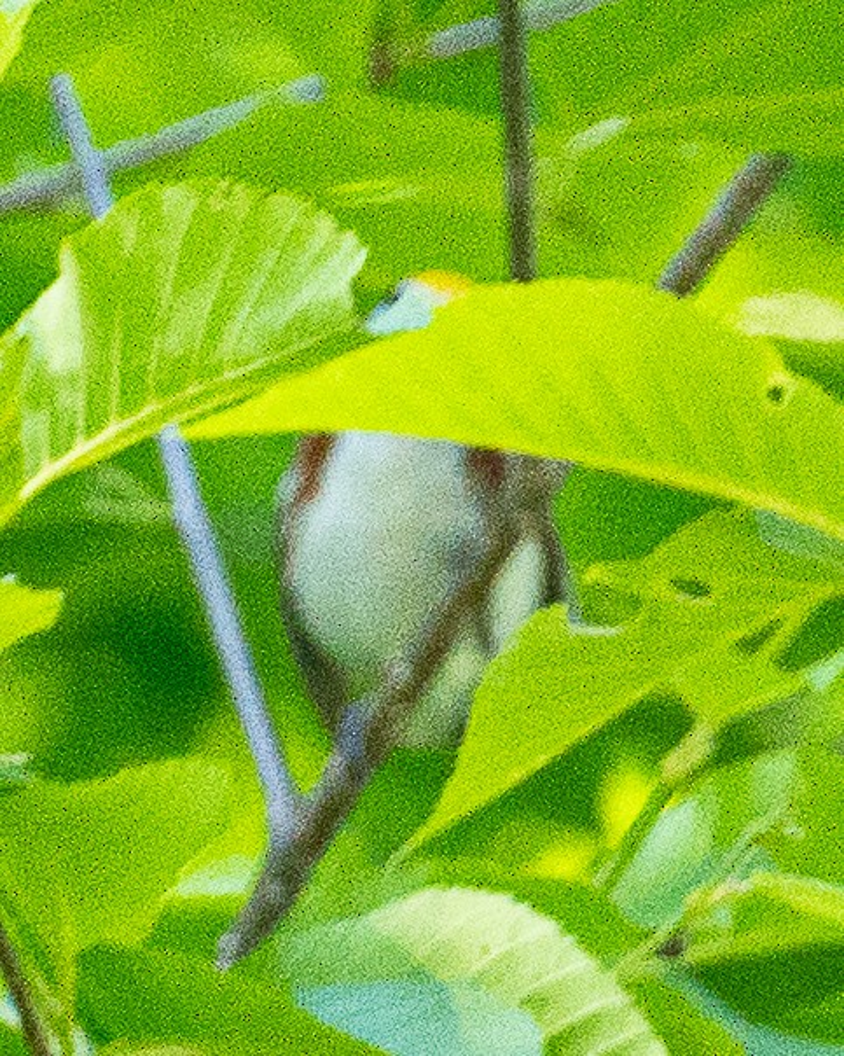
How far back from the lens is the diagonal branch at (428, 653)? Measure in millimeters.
381 mm
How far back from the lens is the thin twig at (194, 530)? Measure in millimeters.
453 mm
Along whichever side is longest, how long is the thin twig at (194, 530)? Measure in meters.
0.15 m
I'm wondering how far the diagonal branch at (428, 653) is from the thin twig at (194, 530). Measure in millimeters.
88 mm
